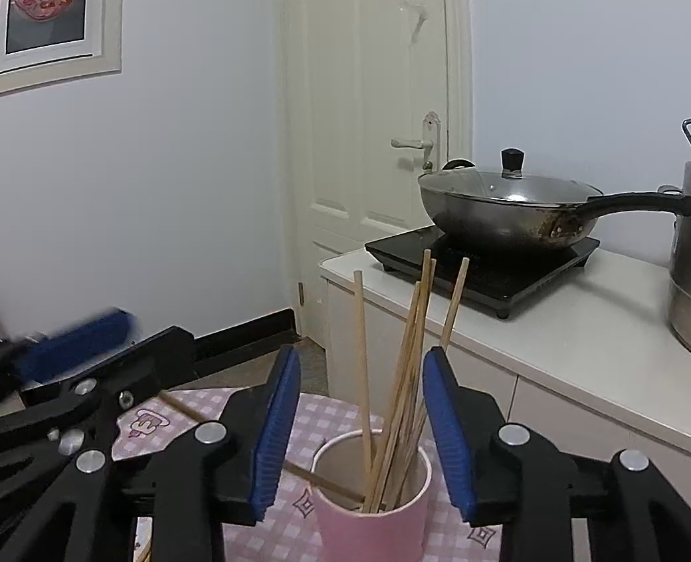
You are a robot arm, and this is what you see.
1. From the camera, how far is the pink cup at 375,526? Reply in plain English.
Around 21.8 centimeters.
2. the point at 646,61 or the point at 115,223 nearer to camera
Reply in plain English.
The point at 646,61, I think.
3. Distance from camera: which is greater, the point at 673,187 or the point at 109,191? Reply in plain English.
The point at 109,191 sits farther back.
4. Which has the lower depth value, the point at 319,173 or the point at 518,235? Reply in plain English.
It's the point at 518,235.
